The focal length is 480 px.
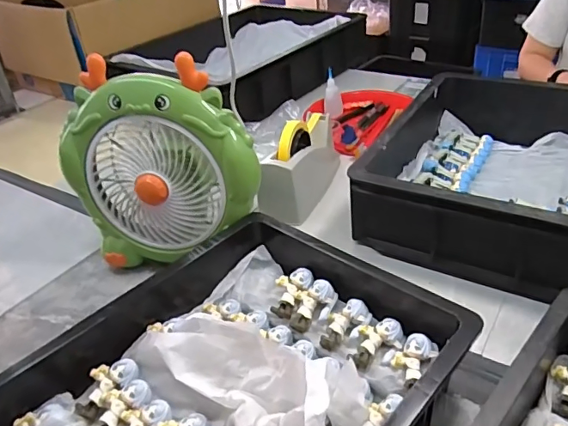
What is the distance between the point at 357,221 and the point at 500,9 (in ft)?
5.86

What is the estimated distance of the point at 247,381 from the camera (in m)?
0.42

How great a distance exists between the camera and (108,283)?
695mm

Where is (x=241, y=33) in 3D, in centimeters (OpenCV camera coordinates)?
(-12.3, -52.9, 141.8)

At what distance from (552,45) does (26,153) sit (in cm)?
131.8

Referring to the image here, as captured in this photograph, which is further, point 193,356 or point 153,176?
point 153,176

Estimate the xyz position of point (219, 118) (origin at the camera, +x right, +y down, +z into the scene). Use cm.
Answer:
(-7.3, -10.8, 55.0)

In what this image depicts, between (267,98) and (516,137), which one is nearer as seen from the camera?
(516,137)

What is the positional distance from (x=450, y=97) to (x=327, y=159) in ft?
0.79

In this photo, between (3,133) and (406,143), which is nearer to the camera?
(406,143)

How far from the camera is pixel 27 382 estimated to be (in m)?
0.48

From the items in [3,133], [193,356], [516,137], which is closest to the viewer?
[193,356]

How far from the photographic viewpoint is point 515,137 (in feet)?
2.72

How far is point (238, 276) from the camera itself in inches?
23.45

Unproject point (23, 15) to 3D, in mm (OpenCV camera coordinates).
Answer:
(-728, -555, 1380)

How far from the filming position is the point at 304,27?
1357mm

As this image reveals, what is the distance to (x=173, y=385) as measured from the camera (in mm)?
458

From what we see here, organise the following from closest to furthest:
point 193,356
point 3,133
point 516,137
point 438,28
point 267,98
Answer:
1. point 193,356
2. point 516,137
3. point 267,98
4. point 3,133
5. point 438,28

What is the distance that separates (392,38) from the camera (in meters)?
2.45

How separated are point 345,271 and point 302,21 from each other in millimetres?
1036

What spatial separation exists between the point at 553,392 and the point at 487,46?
2026 mm

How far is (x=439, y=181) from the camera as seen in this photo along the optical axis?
29.05 inches

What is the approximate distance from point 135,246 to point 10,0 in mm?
1052
